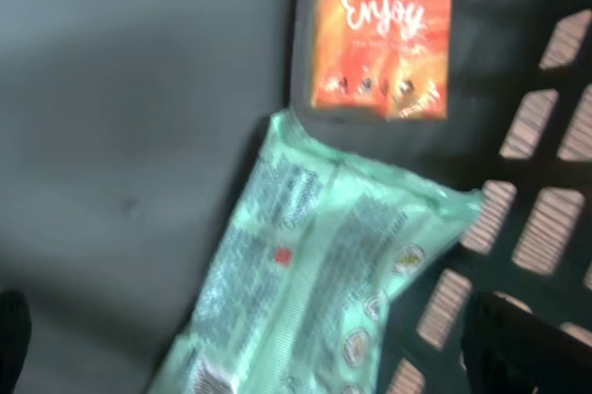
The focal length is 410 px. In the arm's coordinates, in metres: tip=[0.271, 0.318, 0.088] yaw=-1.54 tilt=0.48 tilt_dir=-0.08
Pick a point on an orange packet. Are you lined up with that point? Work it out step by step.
Orange packet: at (379, 24)
Spot straight below the gripper: (228, 269)
Offset right in the picture ≈ 0.049 m
Offset up in the picture ≈ 0.084 m
Picture right, in the arm's axes = (cos(yaw), sin(yaw)) = (cos(-1.54), sin(-1.54)) = (0.031, -1.000)
Picture up, in the arm's axes = (-sin(yaw), cos(yaw)) = (1.000, 0.031)
Move = offset right · picture right + offset up · picture up = 0.049 · (0.031, -1.000) + 0.084 · (1.000, 0.031) = (0.086, -0.046) m
Target = tip + move = (0.271, 0.318) + (0.086, -0.046) = (0.357, 0.272) m
Length of the move = √(0.086² + (-0.046)²) = 0.098 m
Lined up (within 0.02 m)? 0.098 ≥ 0.02, so no
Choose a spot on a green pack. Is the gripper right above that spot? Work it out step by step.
Green pack: at (307, 267)
Spot straight below the gripper: (228, 269)
Offset right in the picture ≈ 0.027 m
Offset up in the picture ≈ 0.002 m
Picture right, in the arm's axes = (cos(yaw), sin(yaw)) = (cos(-1.54), sin(-1.54)) = (0.031, -1.000)
Picture up, in the arm's axes = (-sin(yaw), cos(yaw)) = (1.000, 0.031)
Move = offset right · picture right + offset up · picture up = 0.027 · (0.031, -1.000) + 0.002 · (1.000, 0.031) = (0.003, -0.027) m
Target = tip + move = (0.271, 0.318) + (0.003, -0.027) = (0.274, 0.291) m
Length of the move = √(0.003² + (-0.027)²) = 0.027 m
Lined up (within 0.02 m)? 0.027 ≥ 0.02, so no
